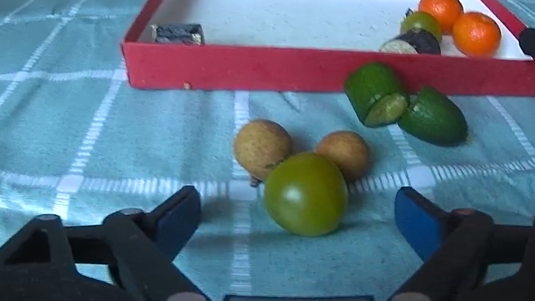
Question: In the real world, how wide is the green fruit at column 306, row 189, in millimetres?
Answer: About 35 millimetres across.

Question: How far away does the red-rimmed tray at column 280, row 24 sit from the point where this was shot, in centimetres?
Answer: It's 32.6 centimetres away.

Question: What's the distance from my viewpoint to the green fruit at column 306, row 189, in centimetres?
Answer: Its depth is about 14.9 centimetres.

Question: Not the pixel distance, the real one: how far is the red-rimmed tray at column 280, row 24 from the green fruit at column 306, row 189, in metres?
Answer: They're about 0.203 metres apart.

